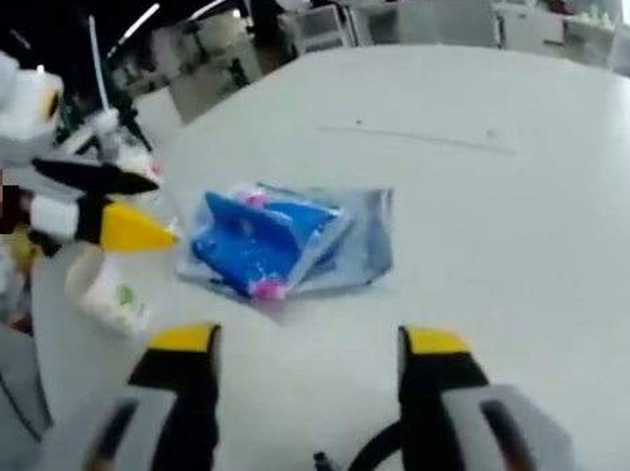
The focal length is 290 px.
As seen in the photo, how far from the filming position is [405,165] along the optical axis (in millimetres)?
310

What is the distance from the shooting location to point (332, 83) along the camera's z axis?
0.595 meters

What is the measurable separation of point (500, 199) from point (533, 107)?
25.7 cm

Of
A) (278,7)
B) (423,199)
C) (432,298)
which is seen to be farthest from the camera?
(278,7)

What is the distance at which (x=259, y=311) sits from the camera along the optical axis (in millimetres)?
227

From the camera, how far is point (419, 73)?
0.517 meters

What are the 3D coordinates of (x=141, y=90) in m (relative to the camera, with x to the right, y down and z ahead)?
(-3.311, -2.692, 4.128)

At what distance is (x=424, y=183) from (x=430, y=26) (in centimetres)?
111.6

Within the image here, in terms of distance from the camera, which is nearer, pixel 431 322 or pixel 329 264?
pixel 431 322

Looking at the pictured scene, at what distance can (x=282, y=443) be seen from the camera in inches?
5.85

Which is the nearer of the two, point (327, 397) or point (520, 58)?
point (327, 397)

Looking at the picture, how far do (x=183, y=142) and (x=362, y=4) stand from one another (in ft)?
4.630

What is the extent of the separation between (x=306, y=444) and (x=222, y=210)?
0.214m

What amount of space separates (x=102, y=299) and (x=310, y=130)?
1.248ft

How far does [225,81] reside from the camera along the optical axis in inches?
170.84

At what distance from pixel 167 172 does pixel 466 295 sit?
20.81 inches

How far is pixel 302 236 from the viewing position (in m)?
0.222

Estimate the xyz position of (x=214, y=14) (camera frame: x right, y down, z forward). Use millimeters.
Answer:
(-1916, -4206, 3956)

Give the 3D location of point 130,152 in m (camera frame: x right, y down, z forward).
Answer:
(-0.213, -0.091, 0.267)

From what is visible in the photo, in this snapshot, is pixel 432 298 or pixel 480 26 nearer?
pixel 432 298

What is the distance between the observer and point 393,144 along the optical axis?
0.347m

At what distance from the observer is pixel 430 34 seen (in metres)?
0.937

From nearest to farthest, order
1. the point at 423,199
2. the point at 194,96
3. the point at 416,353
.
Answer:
1. the point at 416,353
2. the point at 423,199
3. the point at 194,96
